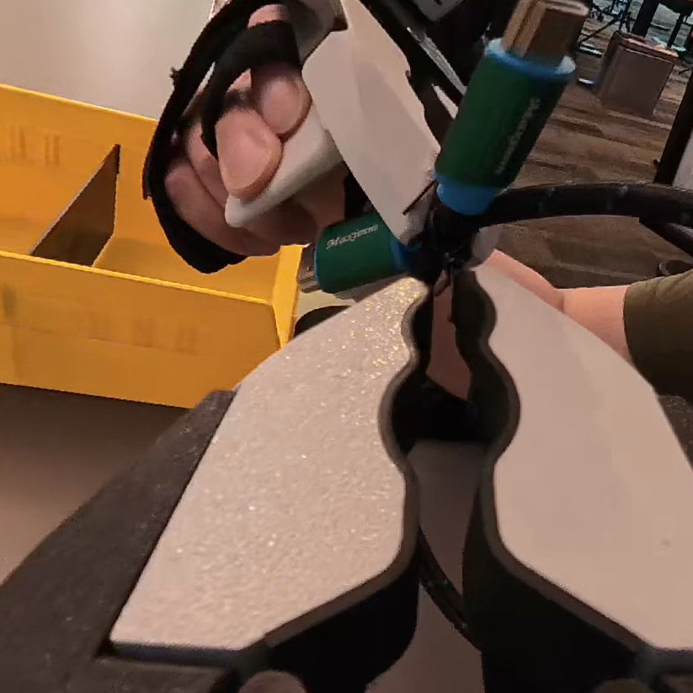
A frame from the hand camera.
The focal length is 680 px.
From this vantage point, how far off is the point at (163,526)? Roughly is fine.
approx. 8 centimeters
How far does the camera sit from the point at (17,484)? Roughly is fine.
approx. 39 centimeters
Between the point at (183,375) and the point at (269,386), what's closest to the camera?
the point at (269,386)
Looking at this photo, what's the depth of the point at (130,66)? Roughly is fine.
approx. 96 centimeters
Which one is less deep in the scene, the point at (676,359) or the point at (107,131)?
the point at (676,359)
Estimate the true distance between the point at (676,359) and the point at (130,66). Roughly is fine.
approx. 84 centimeters
